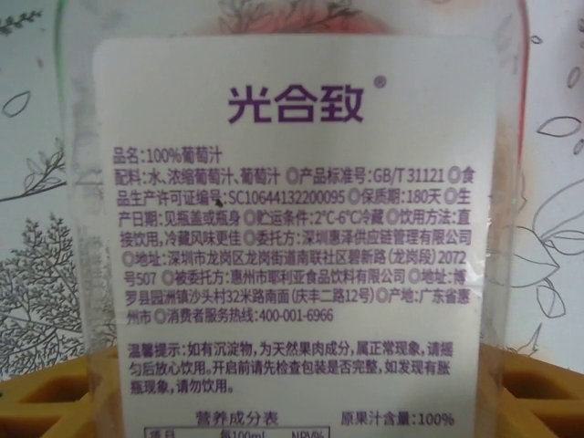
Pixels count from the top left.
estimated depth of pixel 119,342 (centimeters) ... 5.2
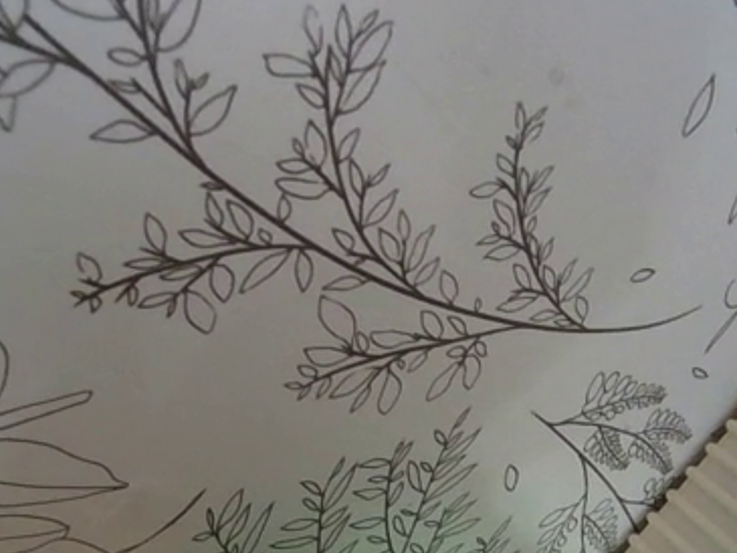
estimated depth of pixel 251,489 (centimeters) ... 8.8
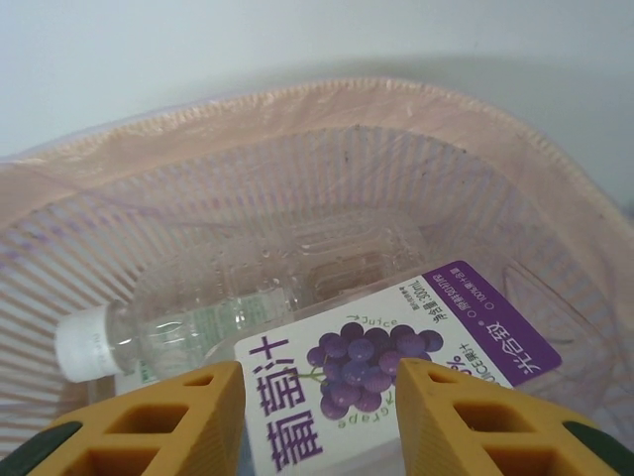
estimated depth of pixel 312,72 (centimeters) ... 30.3
